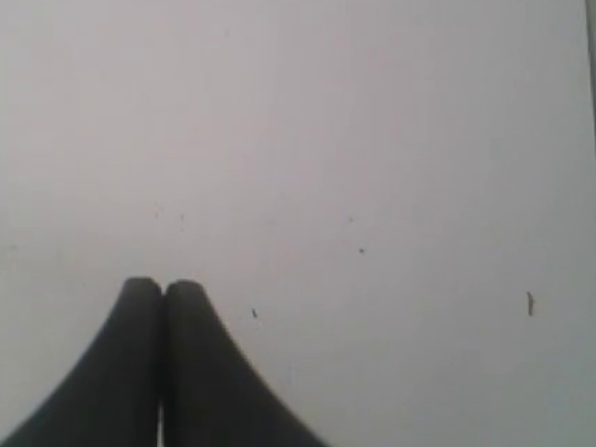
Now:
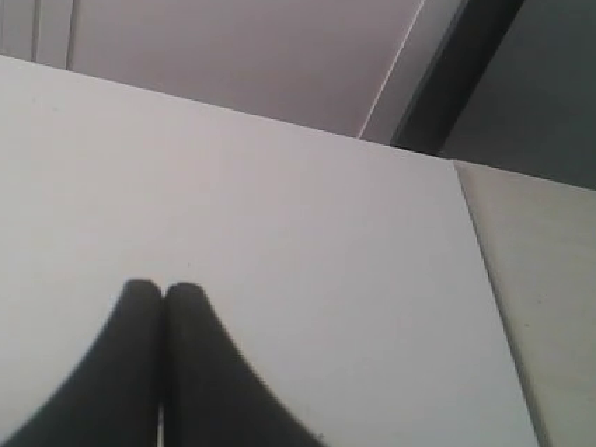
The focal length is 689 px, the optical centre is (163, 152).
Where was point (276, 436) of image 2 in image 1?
on the gripper
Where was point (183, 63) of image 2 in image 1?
out of view
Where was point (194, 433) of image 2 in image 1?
on the gripper
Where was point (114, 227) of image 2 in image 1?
out of view
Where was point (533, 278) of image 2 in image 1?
out of view
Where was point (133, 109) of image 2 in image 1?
out of view
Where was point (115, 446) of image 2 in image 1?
on the gripper
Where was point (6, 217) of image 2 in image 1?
out of view
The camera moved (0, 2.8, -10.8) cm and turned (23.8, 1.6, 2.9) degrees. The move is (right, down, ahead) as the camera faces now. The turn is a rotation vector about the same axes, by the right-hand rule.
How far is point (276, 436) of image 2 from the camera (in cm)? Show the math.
Same point in image 1: it moves with the camera, so can't triangulate
Depth ≈ 7.3 cm
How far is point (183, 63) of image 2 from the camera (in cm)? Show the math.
Same point in image 1: out of view, so can't triangulate
Depth ≈ 98.7 cm
